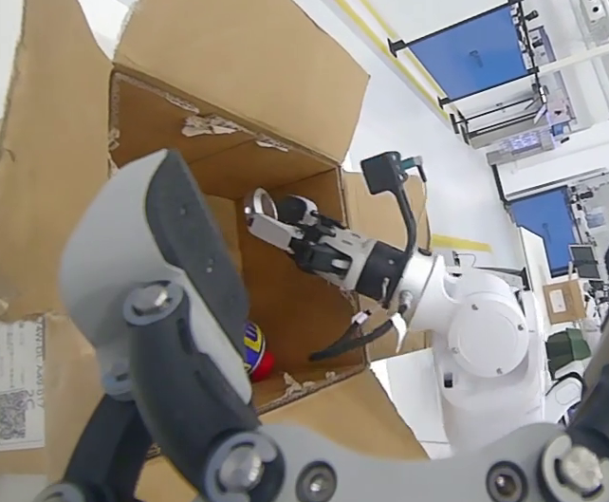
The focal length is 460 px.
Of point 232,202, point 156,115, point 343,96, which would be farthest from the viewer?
point 232,202

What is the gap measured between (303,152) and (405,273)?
0.176 metres

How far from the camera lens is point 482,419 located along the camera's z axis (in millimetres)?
423

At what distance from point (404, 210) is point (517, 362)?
0.557 feet

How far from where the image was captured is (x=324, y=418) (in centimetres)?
41.1

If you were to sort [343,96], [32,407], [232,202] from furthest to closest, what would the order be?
[232,202] > [343,96] > [32,407]

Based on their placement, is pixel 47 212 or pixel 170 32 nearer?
pixel 47 212

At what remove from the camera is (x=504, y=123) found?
5.274 metres

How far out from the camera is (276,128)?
0.450m

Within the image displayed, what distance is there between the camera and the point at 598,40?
6.249 m

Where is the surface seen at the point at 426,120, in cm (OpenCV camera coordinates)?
(116.7, -126.4, 421.3)

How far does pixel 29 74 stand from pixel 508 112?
6.250 meters

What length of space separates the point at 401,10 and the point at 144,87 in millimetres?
3265

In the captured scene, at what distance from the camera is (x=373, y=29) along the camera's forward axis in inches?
128.42

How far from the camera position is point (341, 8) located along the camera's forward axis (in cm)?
279.9

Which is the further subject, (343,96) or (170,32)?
(343,96)

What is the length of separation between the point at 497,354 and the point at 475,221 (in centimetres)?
489.9

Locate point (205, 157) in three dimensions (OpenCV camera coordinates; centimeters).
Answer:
(-9.9, -9.5, 47.9)

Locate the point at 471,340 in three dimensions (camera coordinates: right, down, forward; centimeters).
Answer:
(14.8, 8.2, 40.3)

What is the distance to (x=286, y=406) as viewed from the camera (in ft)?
1.263

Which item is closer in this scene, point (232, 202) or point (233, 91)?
point (233, 91)

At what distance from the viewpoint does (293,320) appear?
574mm

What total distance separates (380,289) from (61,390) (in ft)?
0.972
